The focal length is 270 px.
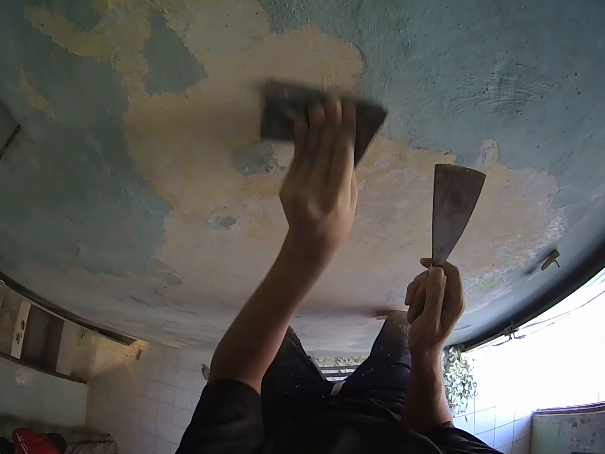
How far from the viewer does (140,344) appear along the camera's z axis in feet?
8.033

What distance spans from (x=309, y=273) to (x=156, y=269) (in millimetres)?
466

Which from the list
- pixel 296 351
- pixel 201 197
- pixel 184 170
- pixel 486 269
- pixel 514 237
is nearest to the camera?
pixel 184 170

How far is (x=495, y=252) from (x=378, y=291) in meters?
0.323

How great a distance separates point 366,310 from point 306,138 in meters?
0.715

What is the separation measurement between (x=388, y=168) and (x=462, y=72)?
14.5cm

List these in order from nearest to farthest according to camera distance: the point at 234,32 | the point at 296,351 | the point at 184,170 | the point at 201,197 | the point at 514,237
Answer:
1. the point at 234,32
2. the point at 184,170
3. the point at 201,197
4. the point at 514,237
5. the point at 296,351

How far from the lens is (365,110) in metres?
0.232

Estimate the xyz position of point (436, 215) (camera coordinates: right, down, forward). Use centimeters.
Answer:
(14.6, -1.3, 26.5)

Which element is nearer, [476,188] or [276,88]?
[276,88]

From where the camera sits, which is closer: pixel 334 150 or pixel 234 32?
pixel 234 32

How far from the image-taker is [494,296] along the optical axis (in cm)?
74.8

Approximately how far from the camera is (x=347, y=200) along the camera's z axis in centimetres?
24.6

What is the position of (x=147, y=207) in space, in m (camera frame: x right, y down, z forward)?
(-0.243, -0.032, 0.370)

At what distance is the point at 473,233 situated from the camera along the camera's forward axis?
40.8 centimetres

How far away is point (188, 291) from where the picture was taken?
717 mm

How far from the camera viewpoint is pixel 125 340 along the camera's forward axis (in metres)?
2.498

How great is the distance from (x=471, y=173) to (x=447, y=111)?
0.072 meters

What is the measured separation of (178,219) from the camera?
0.399m

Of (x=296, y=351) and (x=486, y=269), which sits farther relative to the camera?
(x=296, y=351)

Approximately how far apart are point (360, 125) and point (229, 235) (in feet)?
0.953

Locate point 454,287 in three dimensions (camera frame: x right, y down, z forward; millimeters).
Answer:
(180, 69, 271)

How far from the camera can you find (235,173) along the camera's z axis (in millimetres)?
314
